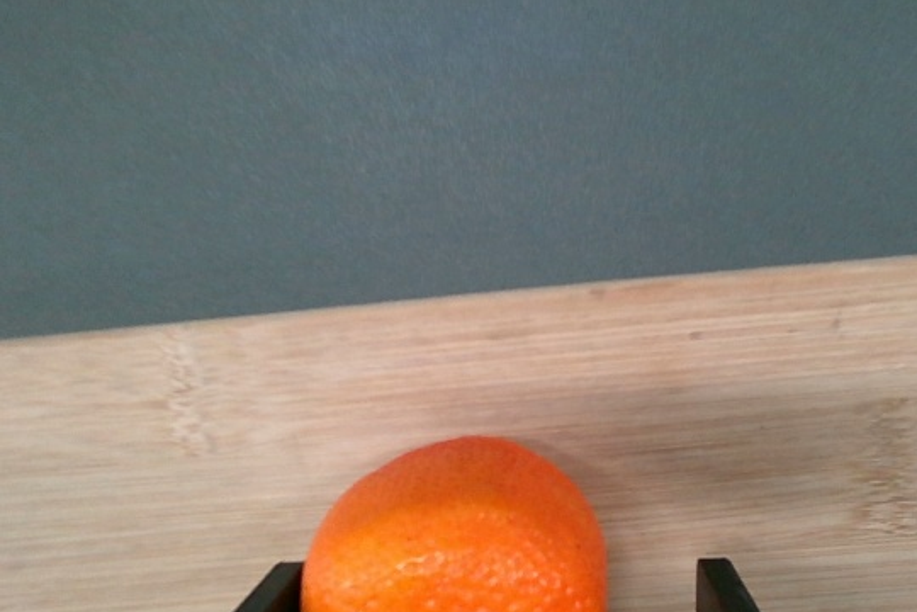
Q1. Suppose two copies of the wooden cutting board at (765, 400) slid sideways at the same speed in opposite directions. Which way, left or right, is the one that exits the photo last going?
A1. left

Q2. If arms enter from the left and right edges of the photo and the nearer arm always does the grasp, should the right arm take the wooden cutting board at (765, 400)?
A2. yes

